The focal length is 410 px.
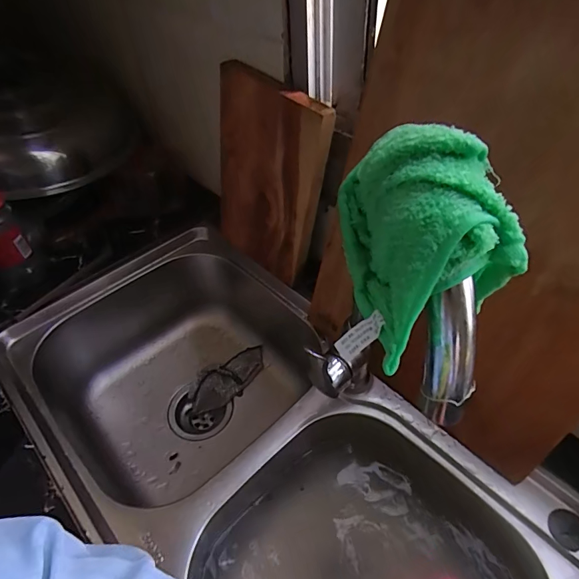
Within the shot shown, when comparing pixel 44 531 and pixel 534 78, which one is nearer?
pixel 44 531

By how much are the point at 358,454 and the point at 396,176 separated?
0.44m

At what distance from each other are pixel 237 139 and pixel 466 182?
461mm

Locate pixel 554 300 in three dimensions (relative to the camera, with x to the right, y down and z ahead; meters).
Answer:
(0.230, 0.010, 0.360)

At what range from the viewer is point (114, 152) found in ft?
2.39

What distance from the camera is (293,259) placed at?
0.60 metres

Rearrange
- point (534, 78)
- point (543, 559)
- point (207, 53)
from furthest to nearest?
point (207, 53), point (543, 559), point (534, 78)

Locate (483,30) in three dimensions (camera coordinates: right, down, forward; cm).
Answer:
(15.4, -20.6, 32.9)

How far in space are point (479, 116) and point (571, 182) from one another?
0.09m

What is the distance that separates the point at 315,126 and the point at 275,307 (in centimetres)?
38.6

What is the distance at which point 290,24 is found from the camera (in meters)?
0.48

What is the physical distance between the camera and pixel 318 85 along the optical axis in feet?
1.76

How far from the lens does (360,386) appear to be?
21.26 inches

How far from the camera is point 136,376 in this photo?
745 millimetres

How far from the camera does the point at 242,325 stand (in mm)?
803

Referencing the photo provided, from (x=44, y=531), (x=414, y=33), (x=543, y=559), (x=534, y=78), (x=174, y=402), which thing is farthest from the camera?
(x=174, y=402)

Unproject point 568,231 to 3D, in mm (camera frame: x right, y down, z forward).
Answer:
(228, -47, 338)

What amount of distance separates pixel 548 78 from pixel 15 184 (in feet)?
2.30

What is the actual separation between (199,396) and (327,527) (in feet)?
1.06

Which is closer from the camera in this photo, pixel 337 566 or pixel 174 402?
pixel 337 566

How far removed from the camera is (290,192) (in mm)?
560

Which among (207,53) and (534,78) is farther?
(207,53)

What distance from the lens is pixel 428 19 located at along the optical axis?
0.36 m
